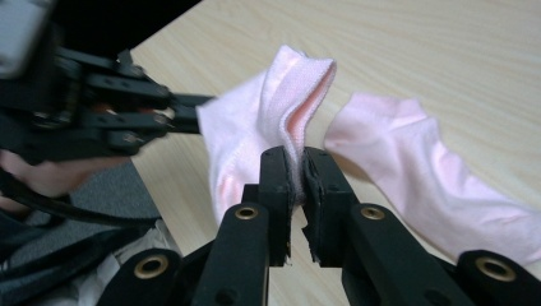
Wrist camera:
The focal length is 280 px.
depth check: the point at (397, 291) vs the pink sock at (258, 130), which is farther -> the pink sock at (258, 130)
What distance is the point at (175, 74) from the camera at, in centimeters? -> about 38.8 cm
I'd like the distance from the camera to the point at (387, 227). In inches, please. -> about 2.6 in
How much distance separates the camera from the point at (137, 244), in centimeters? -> about 31.2 cm
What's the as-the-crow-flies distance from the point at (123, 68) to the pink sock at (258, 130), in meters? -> about 0.110 m
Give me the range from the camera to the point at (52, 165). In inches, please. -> about 6.6 in
